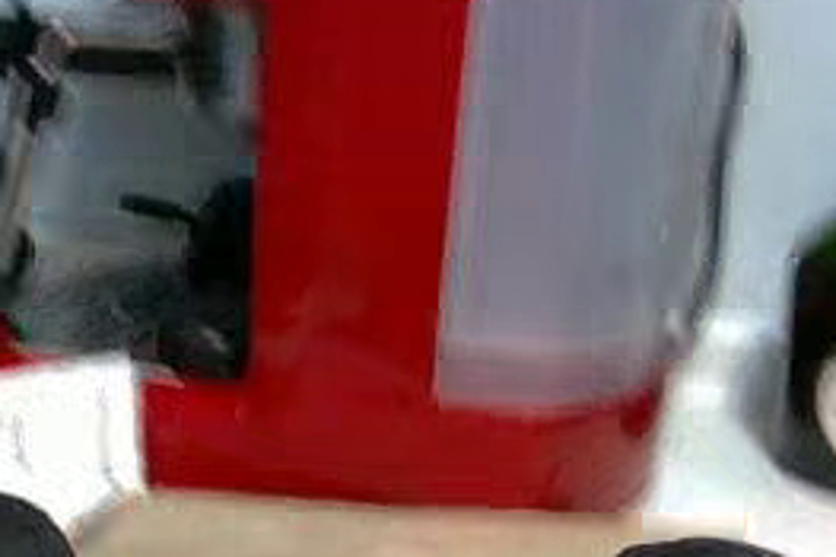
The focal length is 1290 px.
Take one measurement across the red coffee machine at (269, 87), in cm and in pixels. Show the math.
Physical size ≈ 25.4 cm
Opposite edges: (3, 78), (730, 105)
Size in pixels = √((730 - 3)² + (105 - 78)²) = 728 px
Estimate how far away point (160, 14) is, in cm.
48.1
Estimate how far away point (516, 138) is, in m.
0.396
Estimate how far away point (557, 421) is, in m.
0.430
